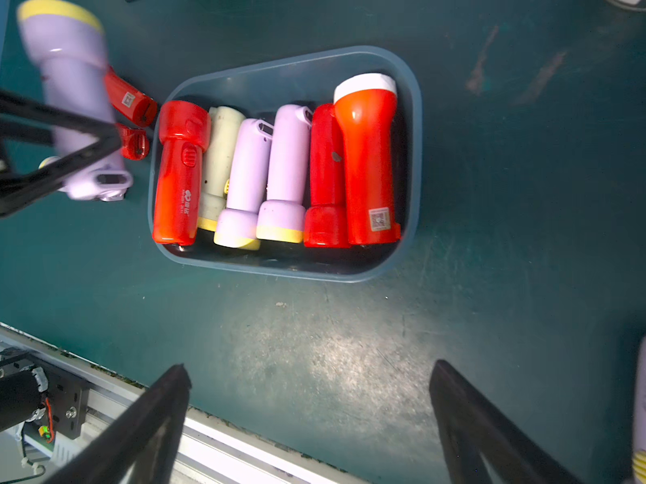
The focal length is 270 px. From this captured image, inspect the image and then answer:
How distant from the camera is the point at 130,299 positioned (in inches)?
13.19

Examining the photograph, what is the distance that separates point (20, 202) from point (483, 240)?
0.317 m

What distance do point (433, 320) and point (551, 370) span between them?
8.4 cm

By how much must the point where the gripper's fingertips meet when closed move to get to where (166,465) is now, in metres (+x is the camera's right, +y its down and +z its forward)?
(-0.040, 0.017, -0.015)

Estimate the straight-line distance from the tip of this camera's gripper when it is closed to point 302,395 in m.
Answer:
0.200

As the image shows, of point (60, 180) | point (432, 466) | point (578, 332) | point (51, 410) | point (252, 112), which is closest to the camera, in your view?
point (60, 180)

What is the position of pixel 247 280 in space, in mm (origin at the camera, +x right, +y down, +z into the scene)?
(-83, 38, 292)

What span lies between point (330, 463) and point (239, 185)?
0.260 meters

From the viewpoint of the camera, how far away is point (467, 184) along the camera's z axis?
241 millimetres

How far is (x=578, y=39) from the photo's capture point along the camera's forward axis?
0.738 feet

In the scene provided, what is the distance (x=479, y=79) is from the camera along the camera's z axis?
24.1 cm

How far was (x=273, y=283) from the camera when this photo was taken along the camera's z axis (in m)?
0.284

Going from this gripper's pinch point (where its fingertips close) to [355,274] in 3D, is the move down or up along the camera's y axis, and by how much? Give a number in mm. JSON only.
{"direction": "up", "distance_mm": 26}

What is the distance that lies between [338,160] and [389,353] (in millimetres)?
166

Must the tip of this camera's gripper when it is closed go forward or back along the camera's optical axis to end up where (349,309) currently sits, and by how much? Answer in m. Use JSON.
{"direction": "forward", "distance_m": 0.167}

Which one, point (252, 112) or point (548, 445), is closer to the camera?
point (548, 445)

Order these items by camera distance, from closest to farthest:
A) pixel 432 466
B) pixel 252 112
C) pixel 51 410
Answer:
pixel 432 466
pixel 252 112
pixel 51 410

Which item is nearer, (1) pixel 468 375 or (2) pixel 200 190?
(1) pixel 468 375

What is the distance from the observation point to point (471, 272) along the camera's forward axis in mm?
239

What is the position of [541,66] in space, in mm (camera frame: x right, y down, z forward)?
(176, -133, 231)

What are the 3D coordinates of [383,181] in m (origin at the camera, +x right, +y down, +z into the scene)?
(0.045, -0.043, 0.209)

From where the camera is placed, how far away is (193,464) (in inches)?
11.88

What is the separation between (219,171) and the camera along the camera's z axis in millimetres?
265

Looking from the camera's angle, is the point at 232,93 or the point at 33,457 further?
the point at 33,457

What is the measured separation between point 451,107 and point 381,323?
0.189 m

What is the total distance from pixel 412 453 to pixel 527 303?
151 mm

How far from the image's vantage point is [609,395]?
0.708 ft
